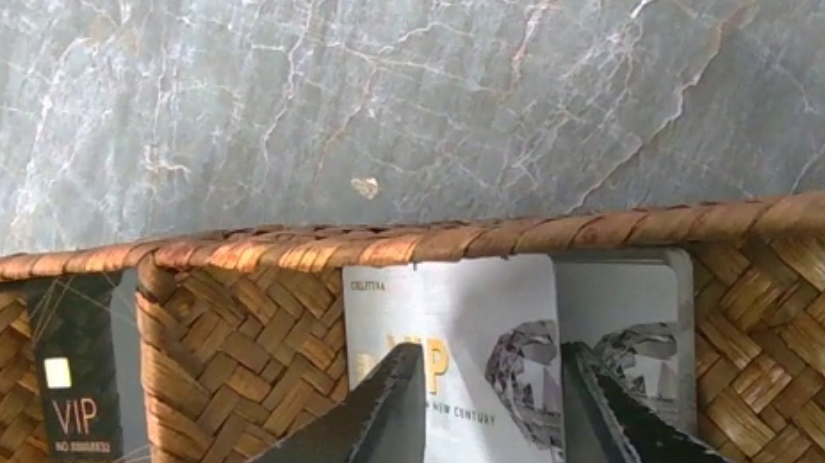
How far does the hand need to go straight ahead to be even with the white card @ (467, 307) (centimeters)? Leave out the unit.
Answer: 1.6
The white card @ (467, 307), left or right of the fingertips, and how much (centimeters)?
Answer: left 0.5
